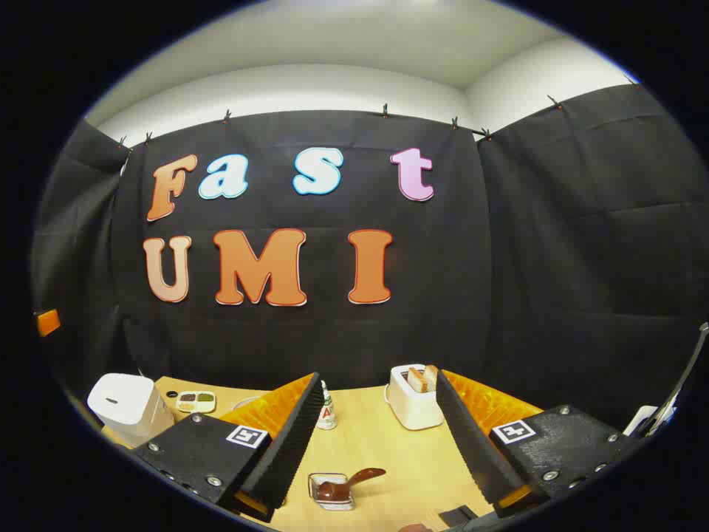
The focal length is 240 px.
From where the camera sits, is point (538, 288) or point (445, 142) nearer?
point (538, 288)

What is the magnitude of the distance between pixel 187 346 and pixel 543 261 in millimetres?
1519

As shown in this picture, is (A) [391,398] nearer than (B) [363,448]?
No

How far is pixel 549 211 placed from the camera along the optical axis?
619 millimetres

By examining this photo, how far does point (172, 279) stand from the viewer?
802mm

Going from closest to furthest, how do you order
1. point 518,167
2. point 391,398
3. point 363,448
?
point 363,448 < point 391,398 < point 518,167

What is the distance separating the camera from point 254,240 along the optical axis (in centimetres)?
84.2

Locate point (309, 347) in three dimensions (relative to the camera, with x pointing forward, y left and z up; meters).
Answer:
(0.876, 0.183, -0.366)

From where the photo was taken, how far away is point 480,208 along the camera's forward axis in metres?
0.95

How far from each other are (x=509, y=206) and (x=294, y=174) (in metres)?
0.91

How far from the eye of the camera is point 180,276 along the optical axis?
803 millimetres

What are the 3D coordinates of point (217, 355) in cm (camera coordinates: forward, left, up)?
(82.7, 60.5, -43.1)

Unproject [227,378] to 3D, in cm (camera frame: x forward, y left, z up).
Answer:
(82.9, 58.6, -56.1)

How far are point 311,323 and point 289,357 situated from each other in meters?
0.20

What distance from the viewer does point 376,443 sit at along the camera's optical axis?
45.9 centimetres

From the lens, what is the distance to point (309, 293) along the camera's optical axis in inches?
34.45

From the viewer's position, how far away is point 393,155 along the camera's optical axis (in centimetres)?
91.6

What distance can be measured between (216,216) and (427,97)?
1.39 m

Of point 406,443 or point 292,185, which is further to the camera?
point 292,185

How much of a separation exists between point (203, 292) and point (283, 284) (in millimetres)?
363

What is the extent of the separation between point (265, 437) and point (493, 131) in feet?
5.02

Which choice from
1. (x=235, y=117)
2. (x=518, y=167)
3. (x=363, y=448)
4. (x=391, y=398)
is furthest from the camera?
(x=235, y=117)

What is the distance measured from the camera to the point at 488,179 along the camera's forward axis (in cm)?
92.6
